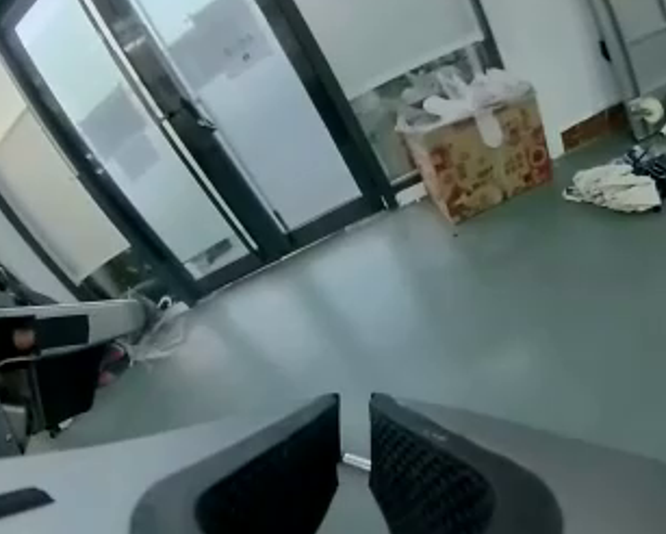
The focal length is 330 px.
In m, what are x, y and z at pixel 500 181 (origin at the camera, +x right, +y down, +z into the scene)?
(0.796, -0.402, 1.416)

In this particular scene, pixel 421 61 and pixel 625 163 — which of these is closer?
pixel 625 163

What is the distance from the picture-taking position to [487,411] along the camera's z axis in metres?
0.822

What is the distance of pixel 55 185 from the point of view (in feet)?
6.174

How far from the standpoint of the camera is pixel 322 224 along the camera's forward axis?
205.3 cm

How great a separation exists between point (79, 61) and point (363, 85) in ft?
5.470

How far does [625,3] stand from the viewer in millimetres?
938

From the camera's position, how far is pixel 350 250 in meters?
1.856

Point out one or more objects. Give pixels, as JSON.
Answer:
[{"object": "glass doors", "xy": [161, 22]}]

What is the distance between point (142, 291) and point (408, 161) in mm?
2192

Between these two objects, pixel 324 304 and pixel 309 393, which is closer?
pixel 309 393

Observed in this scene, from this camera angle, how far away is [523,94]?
1.196 m

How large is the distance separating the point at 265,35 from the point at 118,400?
7.532 ft

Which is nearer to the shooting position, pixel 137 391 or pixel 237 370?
pixel 237 370

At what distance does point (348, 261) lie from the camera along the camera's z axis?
177.9 cm

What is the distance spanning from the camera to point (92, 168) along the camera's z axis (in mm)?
1808

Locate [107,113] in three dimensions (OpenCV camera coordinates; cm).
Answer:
(-135.1, -87.4, 162.7)

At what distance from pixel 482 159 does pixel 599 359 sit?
3.212 ft
